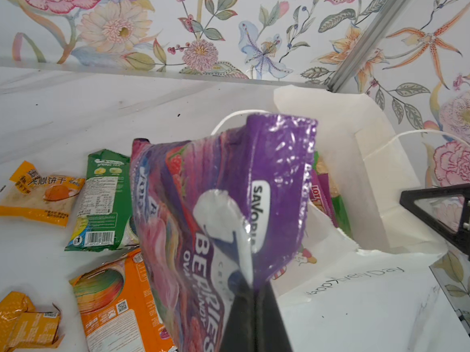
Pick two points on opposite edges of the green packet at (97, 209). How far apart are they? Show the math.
Real span ≈ 15.4 cm
Edges: (92, 153), (101, 249)
Apparent span = √((101 - 92)² + (249 - 153)²) = 96 px
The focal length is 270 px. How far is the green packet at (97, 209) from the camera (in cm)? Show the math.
Depth = focal length × real span / apparent span = 270 × 15.4 / 96 = 43.3 cm
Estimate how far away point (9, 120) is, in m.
0.451
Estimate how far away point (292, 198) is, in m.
0.095
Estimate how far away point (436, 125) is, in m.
0.661
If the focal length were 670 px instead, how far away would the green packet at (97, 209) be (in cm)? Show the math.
Depth = focal length × real span / apparent span = 670 × 15.4 / 96 = 107.5 cm
